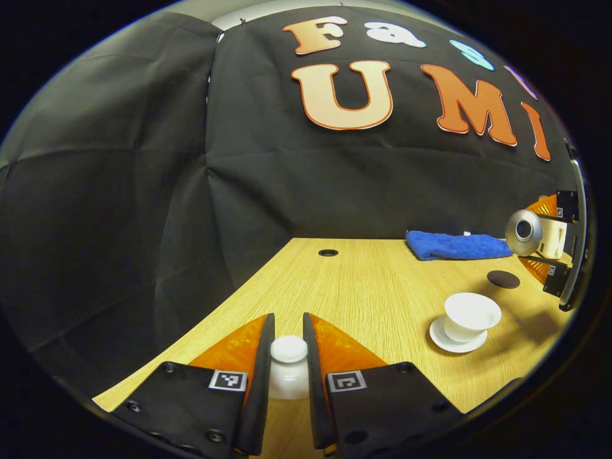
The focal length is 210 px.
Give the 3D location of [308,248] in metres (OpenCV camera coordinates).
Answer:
(0.009, 0.063, 0.601)

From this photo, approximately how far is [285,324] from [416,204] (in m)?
0.55

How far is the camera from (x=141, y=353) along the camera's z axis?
0.959 feet

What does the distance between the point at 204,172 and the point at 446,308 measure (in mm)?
714

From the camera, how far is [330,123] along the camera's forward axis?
54.5cm

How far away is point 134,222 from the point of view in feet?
1.14

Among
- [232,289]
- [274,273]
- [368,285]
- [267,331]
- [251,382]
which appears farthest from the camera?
[232,289]

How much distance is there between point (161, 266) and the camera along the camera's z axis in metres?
0.42

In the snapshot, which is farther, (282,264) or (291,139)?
(291,139)

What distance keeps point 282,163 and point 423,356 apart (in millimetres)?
637

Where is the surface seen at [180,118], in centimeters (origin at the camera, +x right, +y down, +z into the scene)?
(-36.4, -38.8, 44.0)

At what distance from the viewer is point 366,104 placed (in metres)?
0.50

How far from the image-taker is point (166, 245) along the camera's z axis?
44.4 centimetres

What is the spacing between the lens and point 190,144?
1.646 ft

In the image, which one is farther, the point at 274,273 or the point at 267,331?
the point at 274,273

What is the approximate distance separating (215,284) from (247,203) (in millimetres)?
336

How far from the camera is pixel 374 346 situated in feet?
0.65
